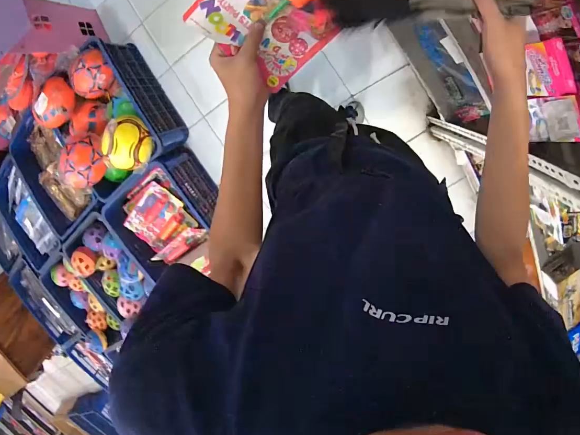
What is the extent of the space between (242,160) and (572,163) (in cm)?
86.9

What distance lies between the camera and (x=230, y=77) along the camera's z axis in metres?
0.381

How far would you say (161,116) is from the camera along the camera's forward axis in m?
1.211

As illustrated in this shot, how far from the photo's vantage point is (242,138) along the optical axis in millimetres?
399

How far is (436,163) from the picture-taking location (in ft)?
4.211

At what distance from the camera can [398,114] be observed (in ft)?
4.253

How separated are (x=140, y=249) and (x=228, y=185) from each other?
3.836ft

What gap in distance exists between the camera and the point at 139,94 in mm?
1121

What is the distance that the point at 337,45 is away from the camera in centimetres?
119.4

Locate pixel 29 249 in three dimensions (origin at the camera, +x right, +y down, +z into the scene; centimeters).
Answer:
(-156.2, 20.0, 143.8)

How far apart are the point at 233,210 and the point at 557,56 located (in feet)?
2.030

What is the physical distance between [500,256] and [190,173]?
1232mm

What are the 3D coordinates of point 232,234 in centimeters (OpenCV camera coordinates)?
(-7.4, 2.2, 41.1)

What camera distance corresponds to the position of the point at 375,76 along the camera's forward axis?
3.976 ft

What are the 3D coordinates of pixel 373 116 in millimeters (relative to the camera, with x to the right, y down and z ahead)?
(346, -426, 1277)

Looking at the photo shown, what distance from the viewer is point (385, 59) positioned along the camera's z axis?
119.7 cm
